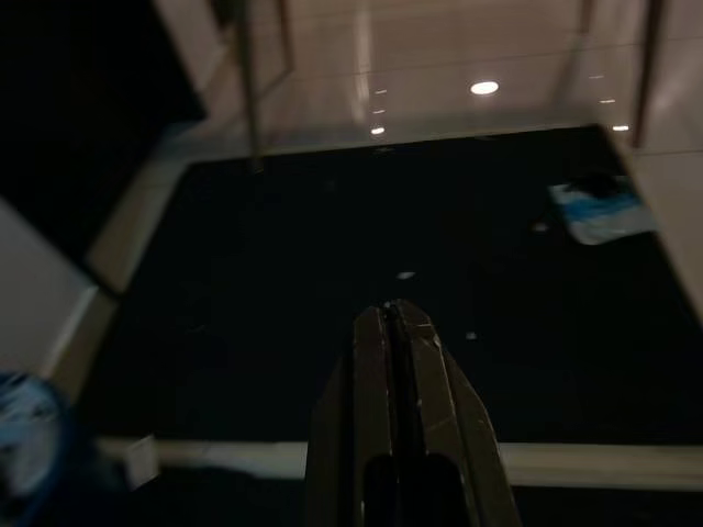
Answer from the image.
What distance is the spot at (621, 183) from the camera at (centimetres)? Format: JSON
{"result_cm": 106.7}

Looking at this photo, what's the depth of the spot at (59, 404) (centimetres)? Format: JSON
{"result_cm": 66.8}

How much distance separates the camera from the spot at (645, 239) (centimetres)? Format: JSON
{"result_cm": 95.9}

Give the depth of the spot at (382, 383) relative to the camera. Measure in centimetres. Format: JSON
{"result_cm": 7.7}

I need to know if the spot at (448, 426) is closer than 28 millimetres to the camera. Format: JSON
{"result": false}

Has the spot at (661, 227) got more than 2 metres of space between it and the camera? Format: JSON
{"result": false}

